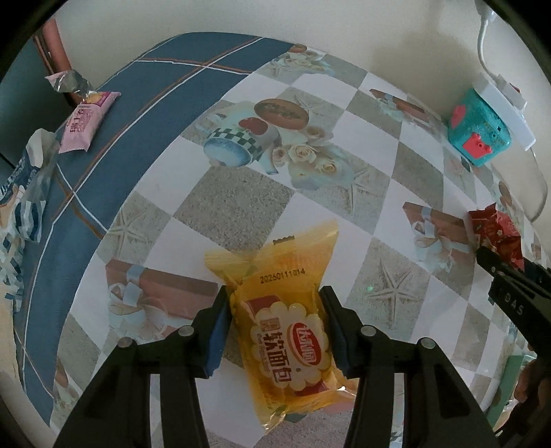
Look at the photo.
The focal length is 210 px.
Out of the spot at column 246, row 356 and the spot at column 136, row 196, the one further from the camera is the spot at column 136, row 196.
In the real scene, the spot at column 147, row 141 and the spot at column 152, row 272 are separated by twelve centimetres, point to point.
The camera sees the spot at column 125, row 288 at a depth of twelve centimetres.
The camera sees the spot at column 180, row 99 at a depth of eighteen centimetres.
